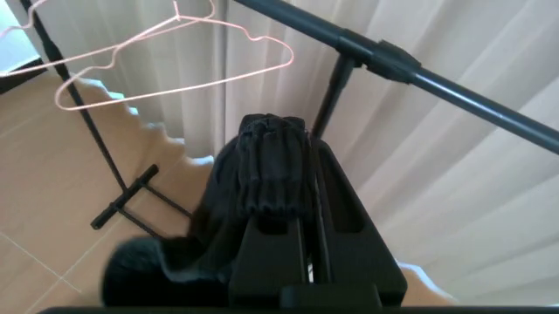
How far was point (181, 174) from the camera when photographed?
5.025ft

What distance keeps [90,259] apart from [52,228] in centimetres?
23.7

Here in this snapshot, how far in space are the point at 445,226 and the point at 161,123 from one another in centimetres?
150.5

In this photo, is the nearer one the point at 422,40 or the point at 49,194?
the point at 422,40

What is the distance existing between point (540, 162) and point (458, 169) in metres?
0.18

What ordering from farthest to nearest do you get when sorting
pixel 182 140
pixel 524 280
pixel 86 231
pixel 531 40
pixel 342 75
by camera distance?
pixel 182 140
pixel 86 231
pixel 524 280
pixel 531 40
pixel 342 75

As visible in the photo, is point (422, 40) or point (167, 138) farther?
point (167, 138)

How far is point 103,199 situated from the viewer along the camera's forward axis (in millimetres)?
1383

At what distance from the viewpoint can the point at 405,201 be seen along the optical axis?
1.06m

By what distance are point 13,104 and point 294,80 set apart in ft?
5.56

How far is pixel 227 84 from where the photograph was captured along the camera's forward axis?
101.5 centimetres

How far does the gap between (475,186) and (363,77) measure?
1.577 feet

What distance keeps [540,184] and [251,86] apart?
0.91 metres

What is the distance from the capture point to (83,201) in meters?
1.36

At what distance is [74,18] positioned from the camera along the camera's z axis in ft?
4.34

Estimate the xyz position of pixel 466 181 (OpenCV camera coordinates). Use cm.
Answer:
(57.2, 7.5, 86.1)

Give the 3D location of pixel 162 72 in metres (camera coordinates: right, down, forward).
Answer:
(-0.502, -0.367, 1.226)

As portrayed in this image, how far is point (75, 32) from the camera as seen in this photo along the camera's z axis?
1.41m

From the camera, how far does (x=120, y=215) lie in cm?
135.3

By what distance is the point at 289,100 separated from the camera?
1.01 m

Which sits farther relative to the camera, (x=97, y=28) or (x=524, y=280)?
(x=97, y=28)

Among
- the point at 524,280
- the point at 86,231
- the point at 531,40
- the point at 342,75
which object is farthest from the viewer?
the point at 86,231

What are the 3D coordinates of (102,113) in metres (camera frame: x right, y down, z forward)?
(-1.043, -0.258, 1.668)
